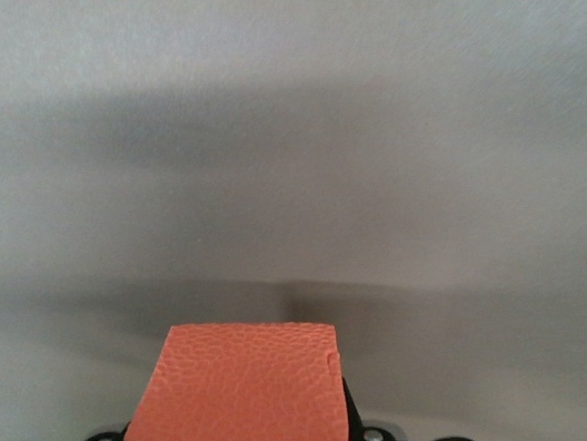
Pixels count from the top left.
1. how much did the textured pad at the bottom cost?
i can't tell what it cost from a photo.
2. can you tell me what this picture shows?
it shows a bumpy orange-red gripper pad with some black parts at the bottom, in front of a plain, brushed-looking grey surface with blurry shadows or reflections.
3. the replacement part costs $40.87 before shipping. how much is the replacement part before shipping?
it's $40.87 before shipping.
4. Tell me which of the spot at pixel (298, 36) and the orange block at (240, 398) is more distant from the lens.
the spot at pixel (298, 36)
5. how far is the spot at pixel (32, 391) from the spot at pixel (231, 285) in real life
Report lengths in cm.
17.2 cm
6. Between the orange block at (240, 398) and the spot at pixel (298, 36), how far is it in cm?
13.0 cm
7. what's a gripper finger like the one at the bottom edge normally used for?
it's normally used for grabbing and holding things.
